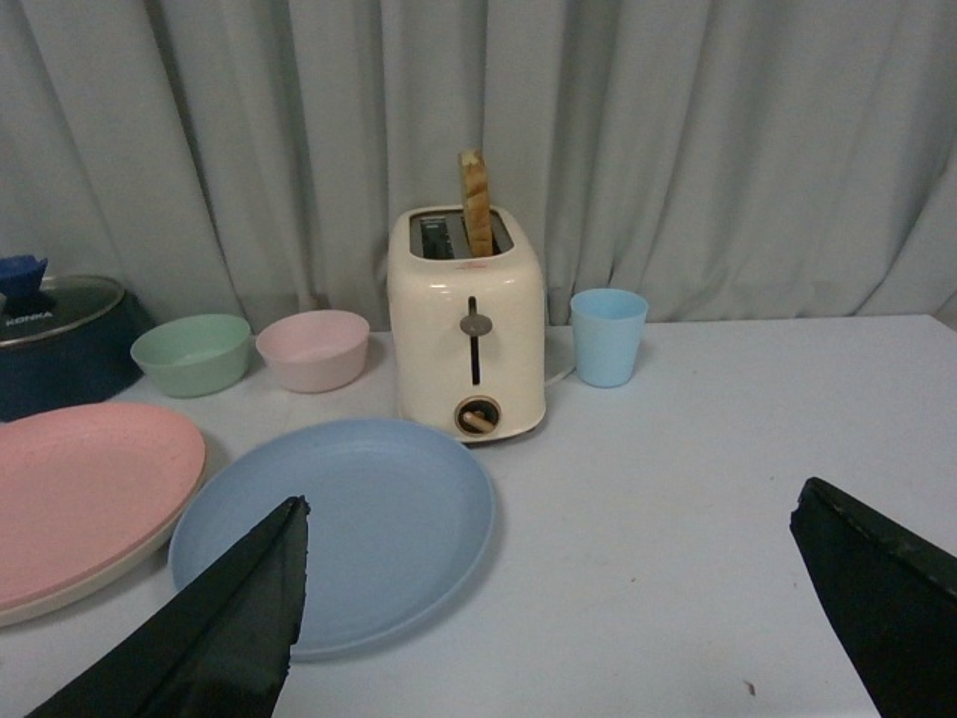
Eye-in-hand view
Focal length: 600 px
For a two-finger grasp, how wide is the pink bowl at (310, 340)? (Unit: cm)
=> 11.3
Which is nearer to us in this shot, the pink bowl at (310, 340) or the pink plate at (97, 477)?
=> pink plate
